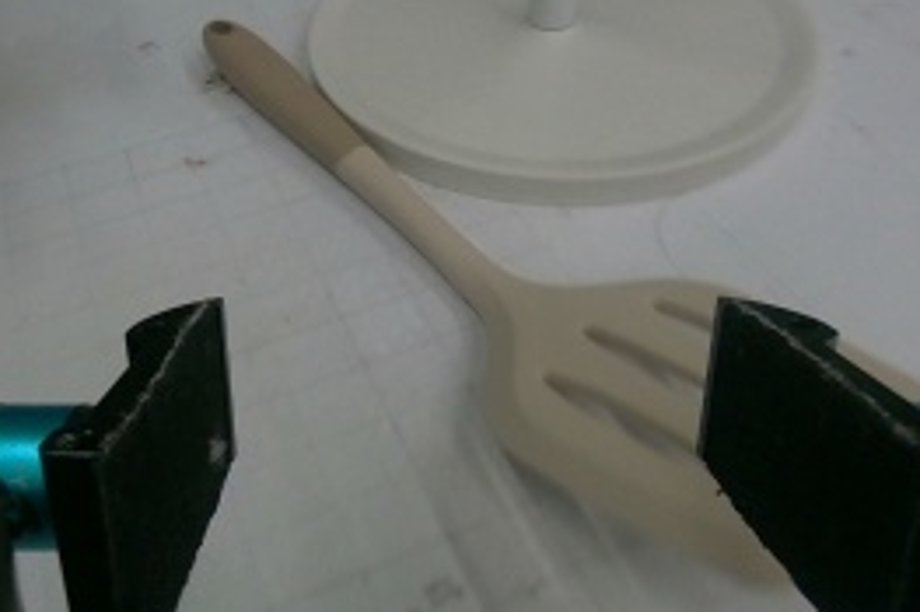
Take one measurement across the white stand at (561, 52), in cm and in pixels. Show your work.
Actual span: about 19.8 cm
Edges: (309, 52), (813, 52)
Apparent span = 813 - 309 = 504 px
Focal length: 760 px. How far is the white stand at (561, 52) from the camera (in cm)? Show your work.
Distance from the camera = focal length * actual span / apparent span = 760 * 19.8 / 504 = 29.9 cm
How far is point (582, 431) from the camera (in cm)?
18.3
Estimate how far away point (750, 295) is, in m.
0.23
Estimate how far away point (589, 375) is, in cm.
19.3
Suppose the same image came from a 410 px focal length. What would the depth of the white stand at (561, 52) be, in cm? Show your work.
Distance from the camera = focal length * actual span / apparent span = 410 * 19.8 / 504 = 16.1 cm
